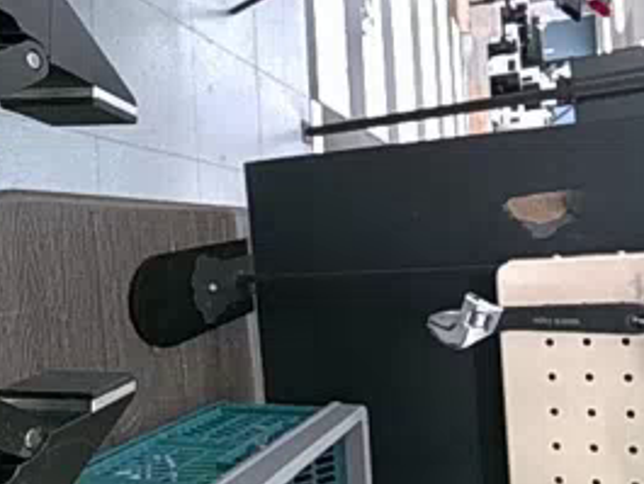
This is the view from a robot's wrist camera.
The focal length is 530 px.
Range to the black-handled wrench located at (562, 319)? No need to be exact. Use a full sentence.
The scene depth at the black-handled wrench located at (562, 319) is 13 inches.
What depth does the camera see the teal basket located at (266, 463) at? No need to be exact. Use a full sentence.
The teal basket located at (266, 463) lies at roughly 13 inches from the camera.
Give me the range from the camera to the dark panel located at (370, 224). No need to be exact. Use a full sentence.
The scene depth at the dark panel located at (370, 224) is 22 inches.
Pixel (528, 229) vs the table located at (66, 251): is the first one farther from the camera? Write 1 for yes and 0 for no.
1
